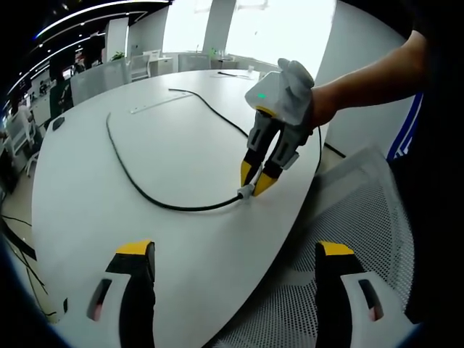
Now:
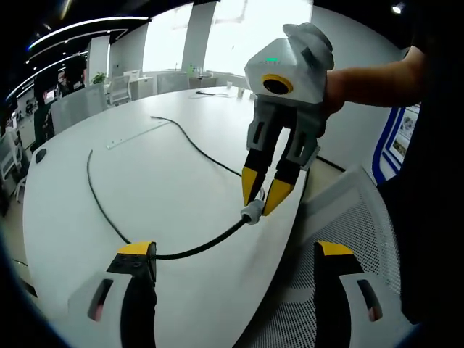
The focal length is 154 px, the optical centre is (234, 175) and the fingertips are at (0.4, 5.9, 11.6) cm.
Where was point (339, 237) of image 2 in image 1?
[352, 214]
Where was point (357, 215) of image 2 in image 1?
[370, 192]
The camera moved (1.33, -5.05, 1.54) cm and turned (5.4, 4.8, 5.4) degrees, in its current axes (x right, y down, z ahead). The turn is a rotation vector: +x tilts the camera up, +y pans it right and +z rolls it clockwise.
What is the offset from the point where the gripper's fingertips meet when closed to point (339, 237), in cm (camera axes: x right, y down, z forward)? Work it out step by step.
Same point in image 1: (352, 214)
Lens distortion: too large to triangulate
Depth by eye ~ 21.5 cm
Right of the camera ~ 19.1 cm
Down from the camera ~ 11.2 cm
From the fingertips = (right, down, depth) - fingertips = (19.1, 11.2, 21.5) - (0.4, 5.9, 11.6) = (18.7, 5.3, 9.9) cm
Would the fingertips close on that exact spot? no
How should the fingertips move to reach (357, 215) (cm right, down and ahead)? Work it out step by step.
Same point in image 1: (370, 192)
Lens distortion: too large to triangulate
Depth by eye ~ 20.4 cm
Right of the camera ~ 22.2 cm
Down from the camera ~ 7.2 cm
From the fingertips = (right, down, depth) - fingertips = (22.2, 7.2, 20.4) - (0.4, 5.9, 11.6) = (21.8, 1.3, 8.8) cm
Would the fingertips close on that exact spot? no
